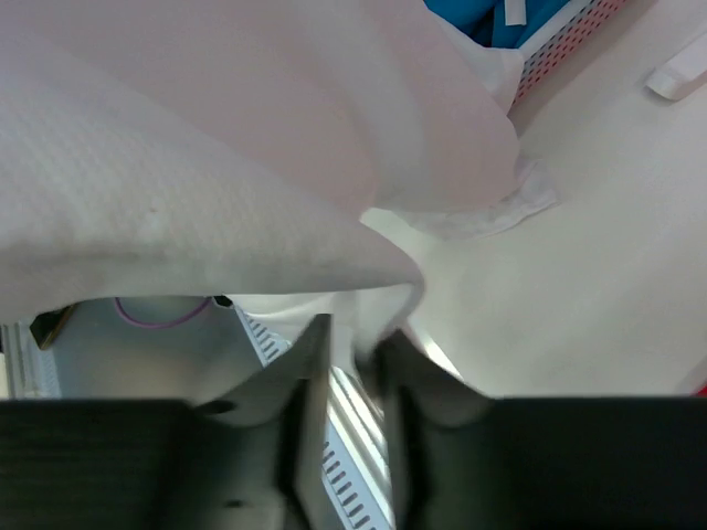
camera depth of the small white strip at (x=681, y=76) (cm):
36.3
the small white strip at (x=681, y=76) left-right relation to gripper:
right
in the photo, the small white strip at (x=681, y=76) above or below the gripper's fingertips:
above
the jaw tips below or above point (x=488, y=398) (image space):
above
